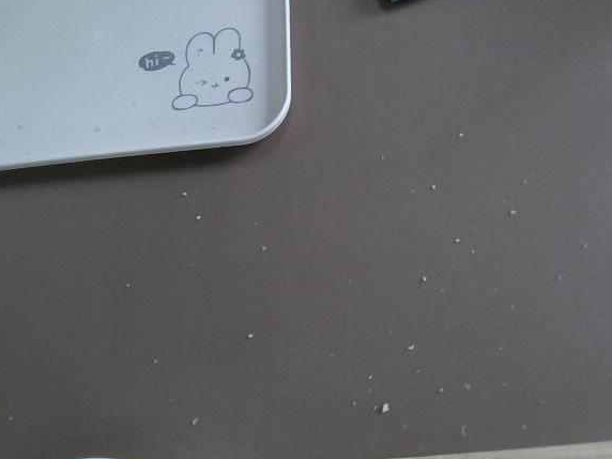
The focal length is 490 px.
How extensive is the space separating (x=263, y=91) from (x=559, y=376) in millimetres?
256

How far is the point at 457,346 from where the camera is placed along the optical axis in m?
0.28

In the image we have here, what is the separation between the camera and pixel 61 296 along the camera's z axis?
1.104ft

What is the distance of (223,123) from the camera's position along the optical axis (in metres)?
0.35

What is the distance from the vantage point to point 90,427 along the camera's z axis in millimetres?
310

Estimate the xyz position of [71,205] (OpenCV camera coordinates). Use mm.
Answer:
(-166, -17, 354)

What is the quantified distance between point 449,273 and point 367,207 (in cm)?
6.5

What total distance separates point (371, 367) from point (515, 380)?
7.9cm

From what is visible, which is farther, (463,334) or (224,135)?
(224,135)

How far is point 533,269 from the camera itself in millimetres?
285

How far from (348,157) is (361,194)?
2.7 cm

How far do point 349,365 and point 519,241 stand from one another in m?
0.12

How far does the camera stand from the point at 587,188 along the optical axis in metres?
0.29

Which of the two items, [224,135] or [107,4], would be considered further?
[107,4]

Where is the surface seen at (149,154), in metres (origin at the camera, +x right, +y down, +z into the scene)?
(-0.111, -0.053, 0.353)

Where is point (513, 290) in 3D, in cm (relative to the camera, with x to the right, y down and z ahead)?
(12.0, 3.5, 28.4)

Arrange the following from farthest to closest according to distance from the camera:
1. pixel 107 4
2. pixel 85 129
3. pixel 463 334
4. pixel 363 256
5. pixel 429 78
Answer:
pixel 107 4 > pixel 85 129 > pixel 429 78 > pixel 363 256 > pixel 463 334

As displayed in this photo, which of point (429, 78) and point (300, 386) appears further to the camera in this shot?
point (429, 78)

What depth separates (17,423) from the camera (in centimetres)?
31.9

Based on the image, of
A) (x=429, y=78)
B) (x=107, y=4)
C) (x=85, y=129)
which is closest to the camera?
(x=429, y=78)

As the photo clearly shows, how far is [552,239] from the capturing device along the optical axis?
0.943ft

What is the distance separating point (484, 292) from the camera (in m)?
0.29

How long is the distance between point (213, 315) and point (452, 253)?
0.501 ft
